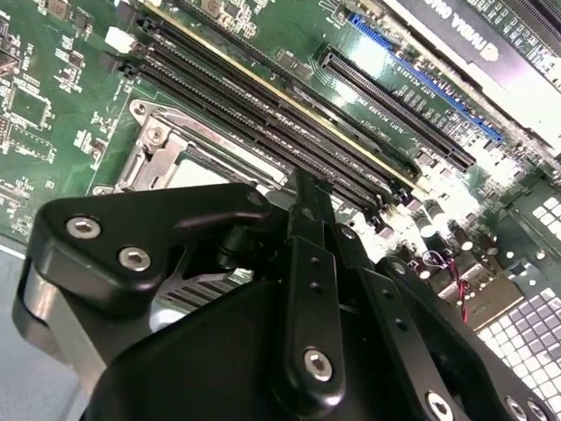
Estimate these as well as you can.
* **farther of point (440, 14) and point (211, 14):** Point (211, 14).
